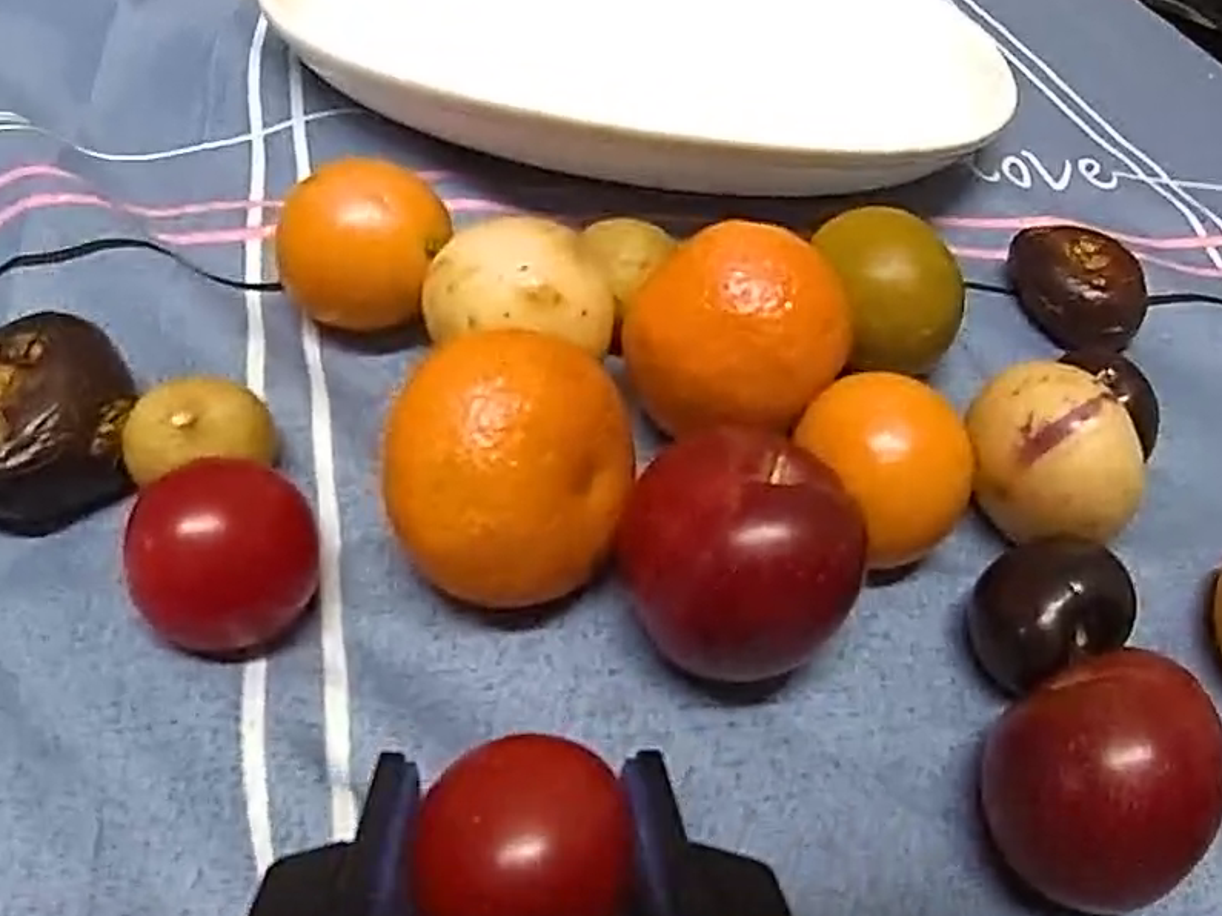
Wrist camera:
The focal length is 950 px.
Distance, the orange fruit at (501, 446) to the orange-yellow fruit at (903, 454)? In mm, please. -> around 70mm
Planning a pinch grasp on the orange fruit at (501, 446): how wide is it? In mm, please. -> around 40mm
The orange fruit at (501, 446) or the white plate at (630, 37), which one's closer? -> the orange fruit
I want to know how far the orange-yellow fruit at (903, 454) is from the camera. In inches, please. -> around 6.0in
